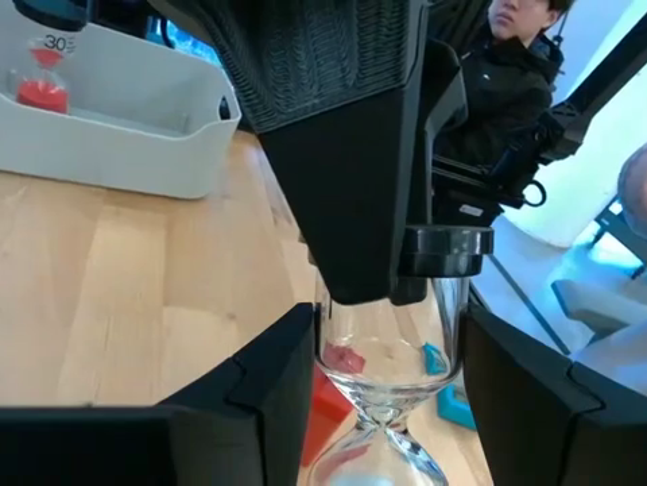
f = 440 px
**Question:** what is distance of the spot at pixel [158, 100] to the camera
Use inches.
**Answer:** 17 inches

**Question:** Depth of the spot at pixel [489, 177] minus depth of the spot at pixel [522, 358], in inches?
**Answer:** 26 inches

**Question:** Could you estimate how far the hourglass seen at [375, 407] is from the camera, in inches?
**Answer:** 4 inches

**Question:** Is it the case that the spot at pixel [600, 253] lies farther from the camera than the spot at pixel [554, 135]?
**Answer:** yes

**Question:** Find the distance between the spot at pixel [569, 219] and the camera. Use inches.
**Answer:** 123 inches

